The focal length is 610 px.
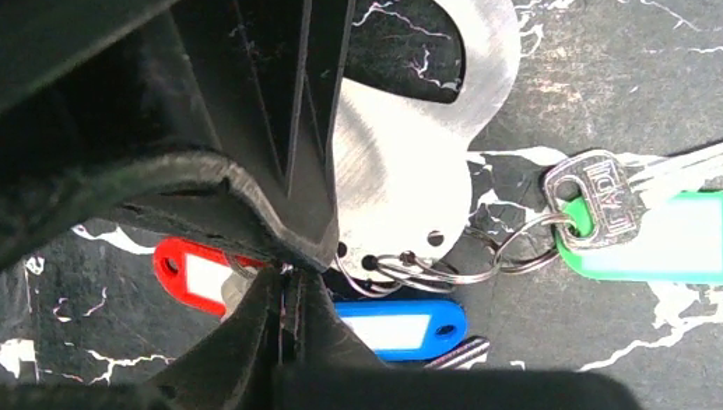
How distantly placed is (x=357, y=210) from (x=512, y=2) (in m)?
0.063

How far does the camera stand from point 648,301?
16.3 cm

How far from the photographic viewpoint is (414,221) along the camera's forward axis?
15.5 cm

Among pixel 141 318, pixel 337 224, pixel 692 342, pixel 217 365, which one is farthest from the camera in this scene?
pixel 141 318

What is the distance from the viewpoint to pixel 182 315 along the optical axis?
0.184m

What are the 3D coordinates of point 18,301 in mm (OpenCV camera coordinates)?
(-116, 33, 197)

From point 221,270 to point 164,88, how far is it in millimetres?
118

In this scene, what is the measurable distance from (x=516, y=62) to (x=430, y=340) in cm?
7.6

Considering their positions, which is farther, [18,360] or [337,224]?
[18,360]

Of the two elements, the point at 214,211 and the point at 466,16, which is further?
the point at 466,16

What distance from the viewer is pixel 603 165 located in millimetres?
155

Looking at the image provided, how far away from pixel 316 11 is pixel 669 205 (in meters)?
0.101

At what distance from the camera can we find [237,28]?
0.091 meters

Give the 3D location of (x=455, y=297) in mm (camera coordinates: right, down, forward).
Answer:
(26, 26, 170)

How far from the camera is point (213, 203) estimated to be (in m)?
0.080

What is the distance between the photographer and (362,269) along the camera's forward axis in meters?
0.158

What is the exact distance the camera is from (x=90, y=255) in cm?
18.3
